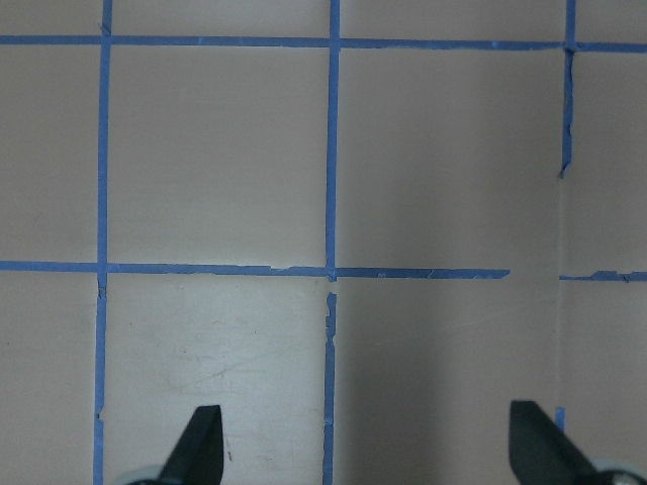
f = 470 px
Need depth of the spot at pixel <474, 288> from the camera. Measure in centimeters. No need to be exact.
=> The depth is 49 cm.
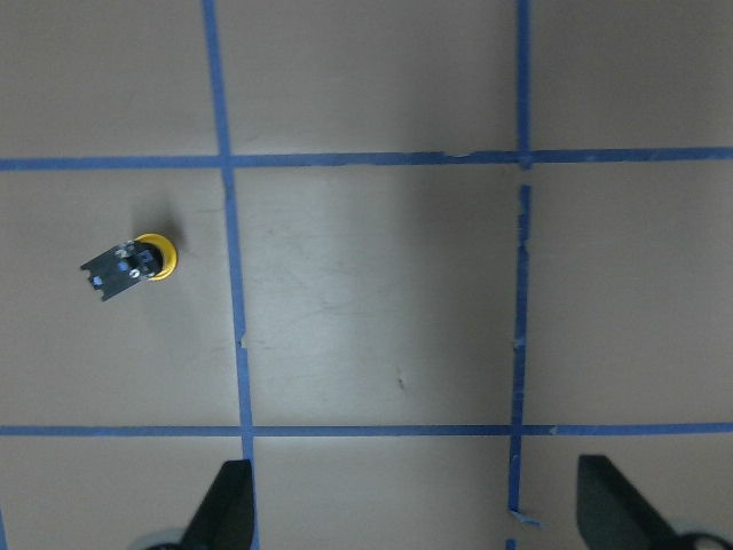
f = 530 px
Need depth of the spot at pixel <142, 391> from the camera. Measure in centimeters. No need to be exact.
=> The depth is 47 cm.
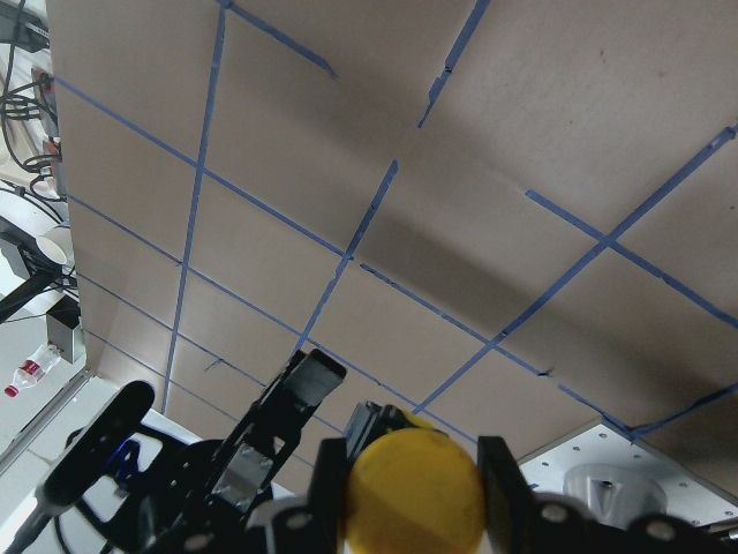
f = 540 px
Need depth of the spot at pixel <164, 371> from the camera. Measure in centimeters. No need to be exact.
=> The depth is 127 cm.
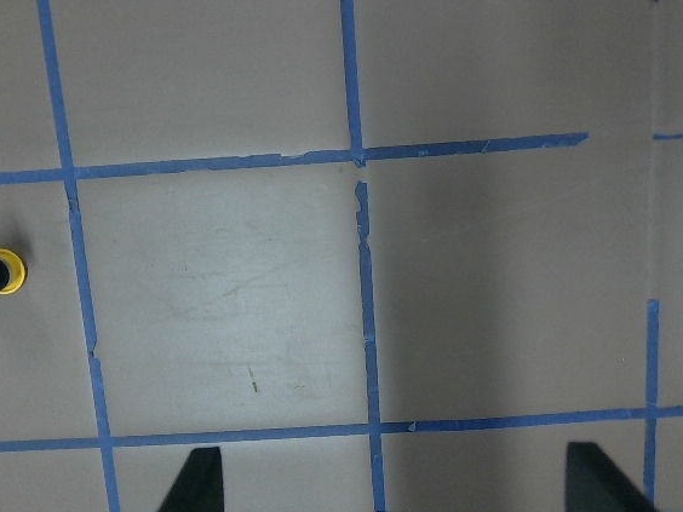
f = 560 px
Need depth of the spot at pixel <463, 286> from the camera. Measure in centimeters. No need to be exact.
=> The depth is 47 cm.
